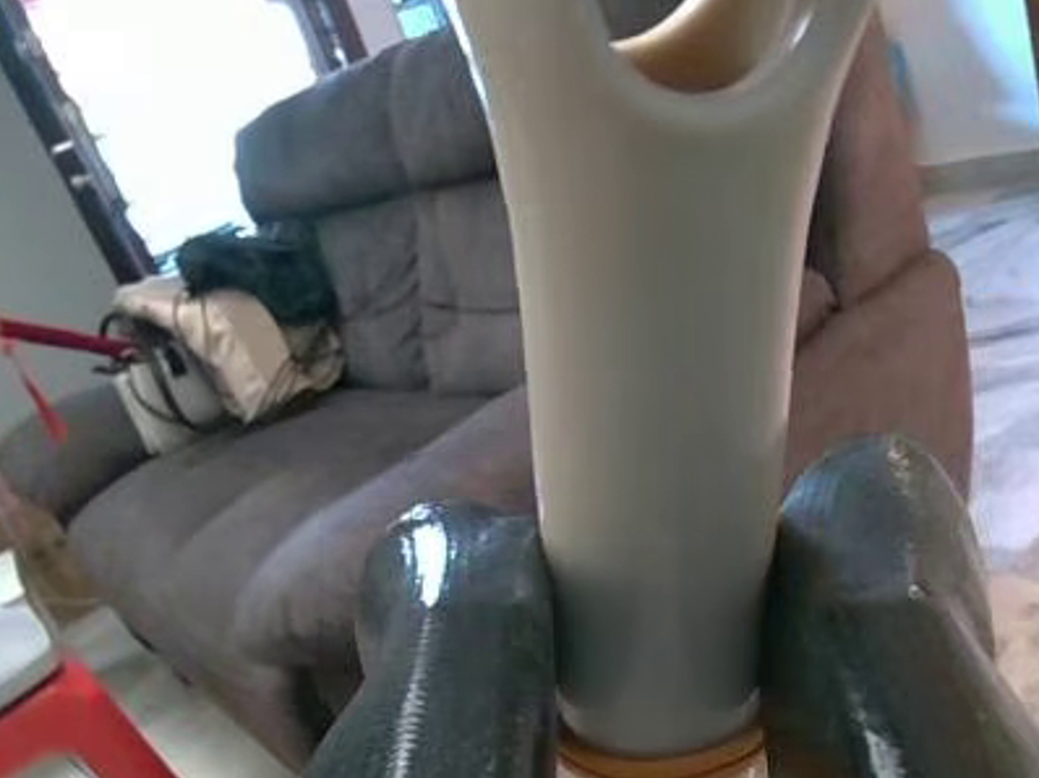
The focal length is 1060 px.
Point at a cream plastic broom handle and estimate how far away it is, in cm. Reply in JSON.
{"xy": [664, 150], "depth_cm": 6.6}
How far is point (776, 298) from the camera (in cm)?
7.6
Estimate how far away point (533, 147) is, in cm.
6.9
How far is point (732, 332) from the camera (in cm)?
7.5
